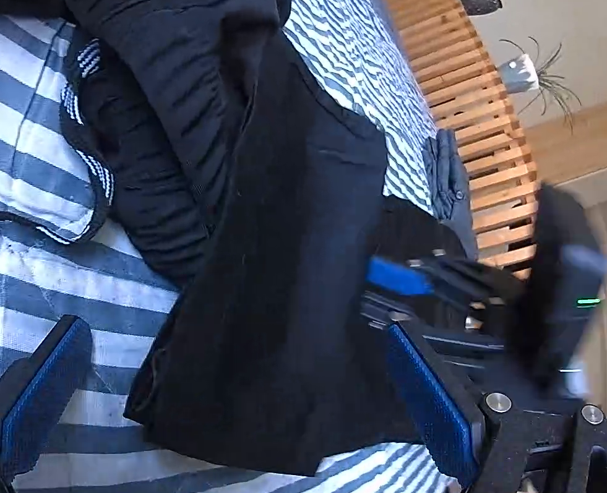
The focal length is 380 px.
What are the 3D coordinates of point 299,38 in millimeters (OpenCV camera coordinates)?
(2, -201, 337)

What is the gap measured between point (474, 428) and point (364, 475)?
27.3 cm

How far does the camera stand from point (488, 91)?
1.148m

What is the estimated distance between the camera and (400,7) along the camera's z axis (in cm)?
143.9

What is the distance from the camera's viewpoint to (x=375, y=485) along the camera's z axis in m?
0.308

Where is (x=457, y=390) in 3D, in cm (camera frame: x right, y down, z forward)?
(3.8, 3.4, 8.3)

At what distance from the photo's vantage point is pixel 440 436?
0.080 m

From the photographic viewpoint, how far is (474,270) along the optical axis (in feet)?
0.747

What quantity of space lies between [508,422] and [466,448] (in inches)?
0.44

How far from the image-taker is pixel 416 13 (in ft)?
4.548

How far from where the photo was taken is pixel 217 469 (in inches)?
6.25

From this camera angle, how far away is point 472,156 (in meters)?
1.142

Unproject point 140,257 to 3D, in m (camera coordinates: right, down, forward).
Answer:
(-0.065, 0.005, 0.144)

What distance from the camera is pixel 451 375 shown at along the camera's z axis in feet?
0.292
